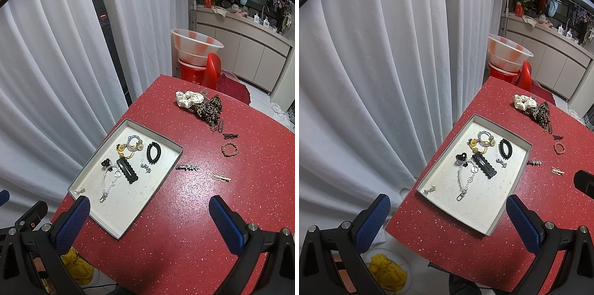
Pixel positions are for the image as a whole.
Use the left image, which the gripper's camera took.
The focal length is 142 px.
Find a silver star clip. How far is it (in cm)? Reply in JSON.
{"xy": [187, 167], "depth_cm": 37.3}
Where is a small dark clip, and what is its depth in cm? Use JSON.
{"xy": [230, 135], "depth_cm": 40.3}
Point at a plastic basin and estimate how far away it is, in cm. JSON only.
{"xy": [195, 49], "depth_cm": 81.8}
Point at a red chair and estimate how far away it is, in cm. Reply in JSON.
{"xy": [213, 69], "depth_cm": 68.4}
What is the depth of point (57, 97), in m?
0.40
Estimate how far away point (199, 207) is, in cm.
32.8
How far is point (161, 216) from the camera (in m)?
0.33
